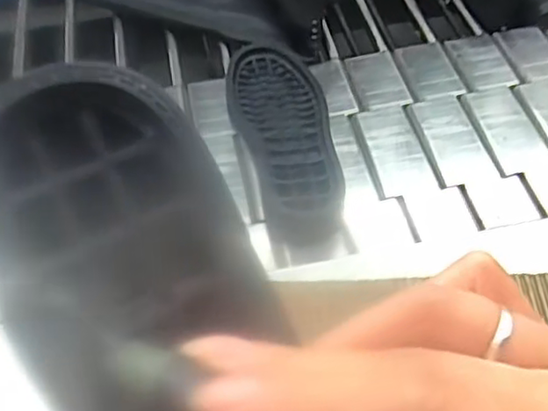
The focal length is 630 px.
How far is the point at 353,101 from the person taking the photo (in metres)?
0.722

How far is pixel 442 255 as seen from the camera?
58.3cm

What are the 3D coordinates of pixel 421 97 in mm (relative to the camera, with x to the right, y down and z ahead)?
(168, -123, 718)

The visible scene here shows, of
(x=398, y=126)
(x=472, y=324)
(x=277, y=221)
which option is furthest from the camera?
(x=398, y=126)

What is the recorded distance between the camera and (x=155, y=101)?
0.200 meters

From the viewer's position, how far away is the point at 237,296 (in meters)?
0.203

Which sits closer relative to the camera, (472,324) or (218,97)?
(472,324)

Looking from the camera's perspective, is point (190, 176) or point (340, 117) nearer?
point (190, 176)

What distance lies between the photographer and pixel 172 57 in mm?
791

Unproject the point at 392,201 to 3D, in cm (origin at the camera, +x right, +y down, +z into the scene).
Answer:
(11.8, -0.4, 63.0)

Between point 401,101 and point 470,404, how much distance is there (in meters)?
0.636

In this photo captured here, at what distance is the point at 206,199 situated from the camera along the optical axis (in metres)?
0.204

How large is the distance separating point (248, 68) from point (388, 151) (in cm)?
20.1

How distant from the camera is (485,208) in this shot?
616 mm

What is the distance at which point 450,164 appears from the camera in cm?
65.5

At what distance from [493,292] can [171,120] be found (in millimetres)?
109

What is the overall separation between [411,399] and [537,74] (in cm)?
70.7

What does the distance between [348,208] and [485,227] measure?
0.432 feet

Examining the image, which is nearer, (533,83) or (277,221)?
(277,221)

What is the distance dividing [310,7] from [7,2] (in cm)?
44.3

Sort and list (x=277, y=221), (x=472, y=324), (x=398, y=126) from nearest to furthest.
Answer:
(x=472, y=324) → (x=277, y=221) → (x=398, y=126)

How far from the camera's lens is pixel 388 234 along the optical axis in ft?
1.997

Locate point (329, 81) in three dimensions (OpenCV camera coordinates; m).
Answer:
(0.066, -0.148, 0.751)
